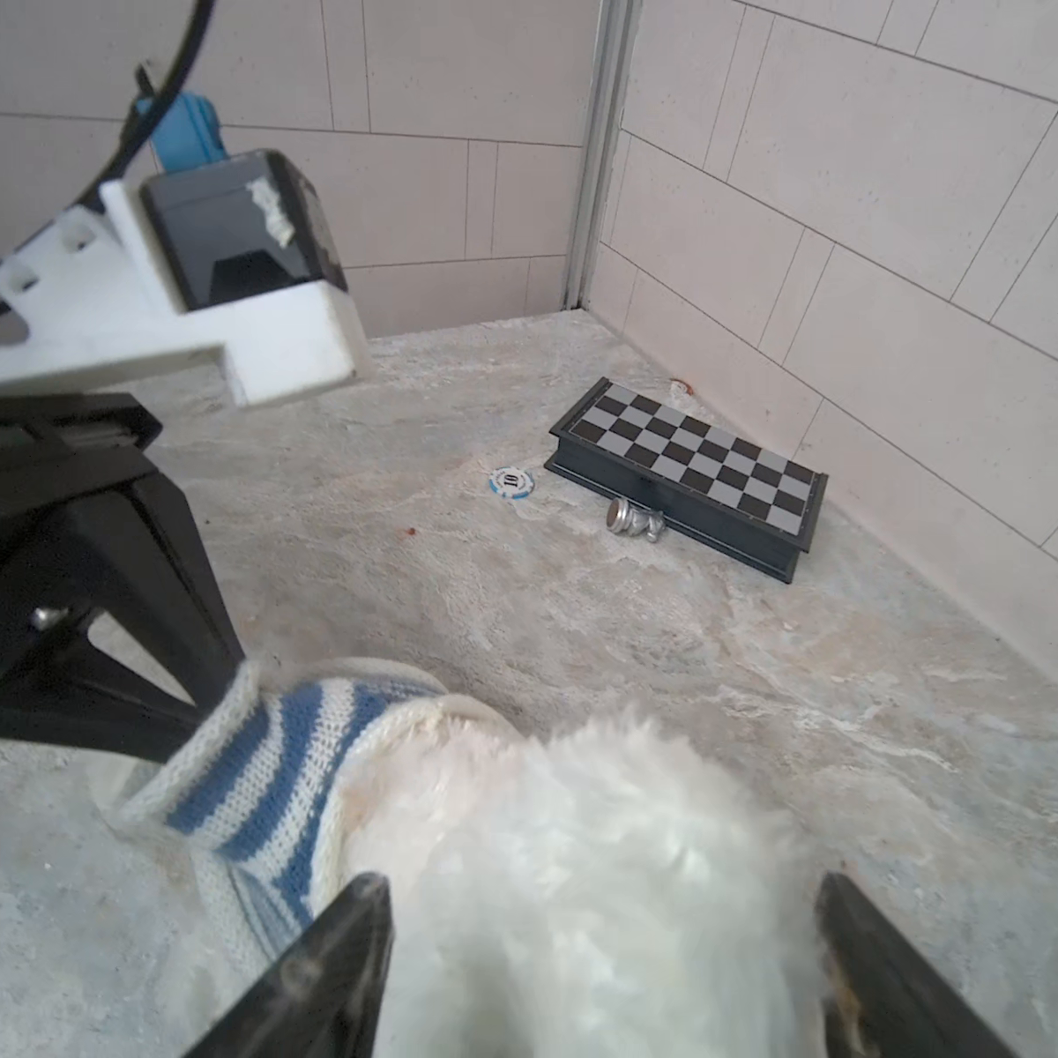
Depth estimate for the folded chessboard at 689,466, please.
21.5 in

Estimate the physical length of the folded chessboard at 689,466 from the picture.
9.8 in

